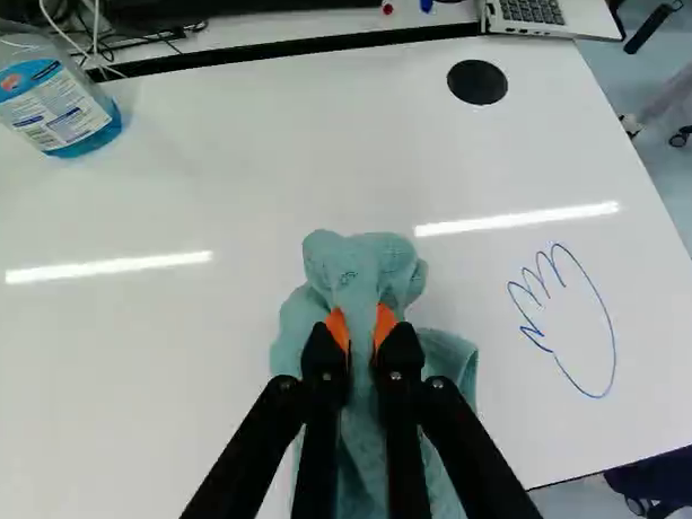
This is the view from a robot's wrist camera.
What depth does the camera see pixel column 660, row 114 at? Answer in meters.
1.293
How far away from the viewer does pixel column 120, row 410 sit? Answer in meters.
0.267
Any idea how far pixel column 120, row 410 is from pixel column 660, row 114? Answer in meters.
2.316
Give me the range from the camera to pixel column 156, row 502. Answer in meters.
0.241
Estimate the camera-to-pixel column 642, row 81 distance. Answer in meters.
1.375
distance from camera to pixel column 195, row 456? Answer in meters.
0.253
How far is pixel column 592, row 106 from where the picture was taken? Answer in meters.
0.376
